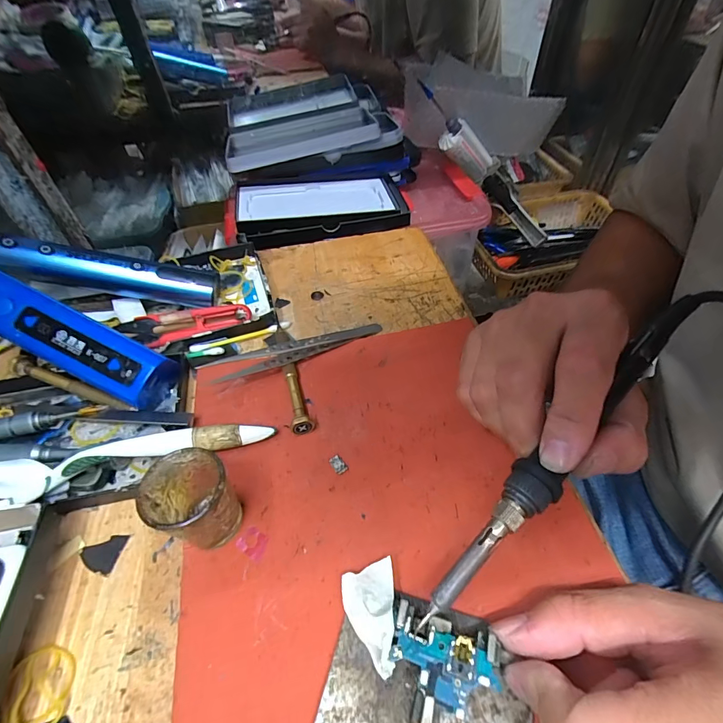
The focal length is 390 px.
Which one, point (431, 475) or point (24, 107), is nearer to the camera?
point (431, 475)

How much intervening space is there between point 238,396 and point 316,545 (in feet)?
0.364

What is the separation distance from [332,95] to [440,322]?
17.07 inches

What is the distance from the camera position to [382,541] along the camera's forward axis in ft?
0.644

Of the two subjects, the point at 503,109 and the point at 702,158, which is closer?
the point at 702,158

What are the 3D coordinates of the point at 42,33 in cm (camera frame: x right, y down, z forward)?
(-44.1, -45.5, 54.7)

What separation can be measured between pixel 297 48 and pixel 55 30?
0.416 metres

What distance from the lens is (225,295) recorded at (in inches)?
13.04

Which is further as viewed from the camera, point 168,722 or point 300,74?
point 300,74

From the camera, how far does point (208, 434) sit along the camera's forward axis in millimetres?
220

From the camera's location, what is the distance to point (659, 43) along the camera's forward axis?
0.503m

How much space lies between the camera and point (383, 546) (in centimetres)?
19.5

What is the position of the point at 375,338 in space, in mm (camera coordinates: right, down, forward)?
(11, -17, 289)

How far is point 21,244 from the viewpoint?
0.893 feet

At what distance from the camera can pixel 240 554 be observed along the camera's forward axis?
0.636ft

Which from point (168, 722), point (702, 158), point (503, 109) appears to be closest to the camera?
point (168, 722)

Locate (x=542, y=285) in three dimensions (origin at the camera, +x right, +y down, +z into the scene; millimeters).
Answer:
(267, -111, 565)

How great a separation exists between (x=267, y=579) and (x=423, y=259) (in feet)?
0.927

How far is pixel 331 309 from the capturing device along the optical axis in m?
0.320

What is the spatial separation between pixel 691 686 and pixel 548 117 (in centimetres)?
60.8

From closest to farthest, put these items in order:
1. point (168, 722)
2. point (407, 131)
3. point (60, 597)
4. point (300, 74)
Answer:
point (168, 722) → point (60, 597) → point (407, 131) → point (300, 74)

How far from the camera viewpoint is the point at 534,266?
1.705ft

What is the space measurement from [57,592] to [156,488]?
7.6cm
